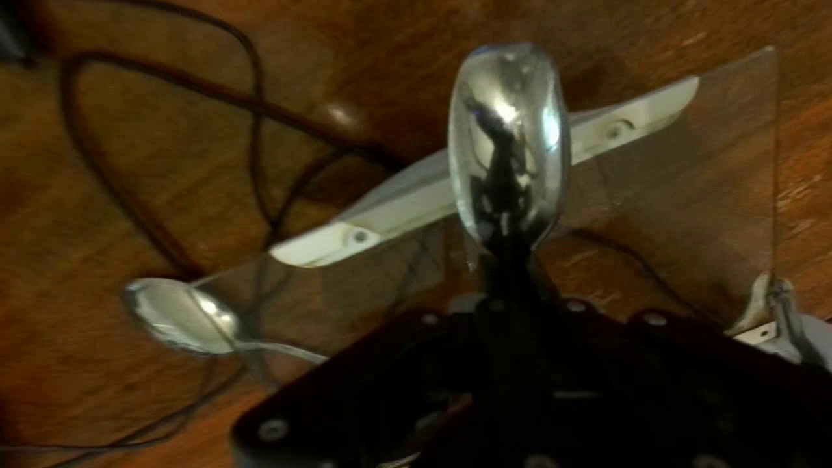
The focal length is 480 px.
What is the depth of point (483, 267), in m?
0.157
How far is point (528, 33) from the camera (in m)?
0.223
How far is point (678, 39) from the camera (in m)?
0.233
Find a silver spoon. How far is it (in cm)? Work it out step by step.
Pixel: (507, 125)
Opposite edges: (500, 45), (518, 240)
Apparent size = √((518 − 500)² + (240 − 45)²) = 196 px
Physical size ≈ 5.9 cm
Distance from the camera = focal length × physical size / apparent size = 480 × 5.9 / 196 = 14.4 cm
